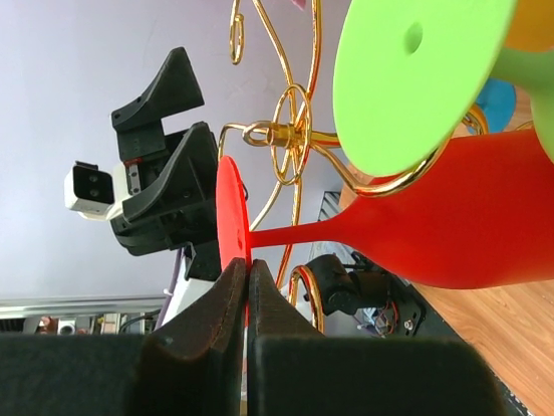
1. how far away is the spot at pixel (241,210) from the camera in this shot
6 in
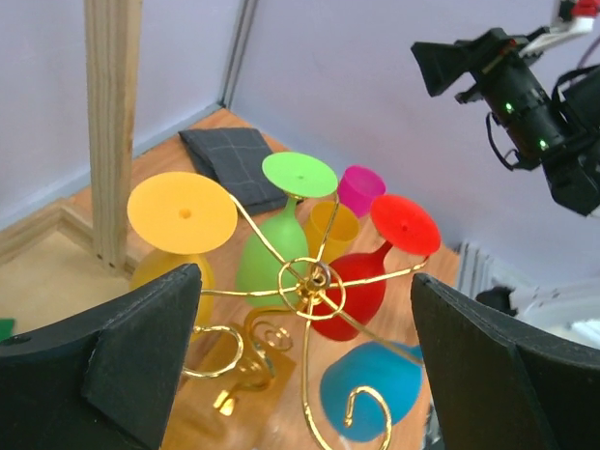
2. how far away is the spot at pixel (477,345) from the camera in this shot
4 in
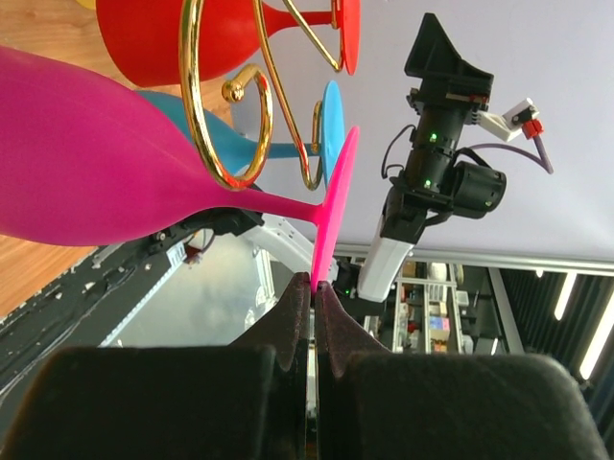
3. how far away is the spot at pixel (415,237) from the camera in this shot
21 in
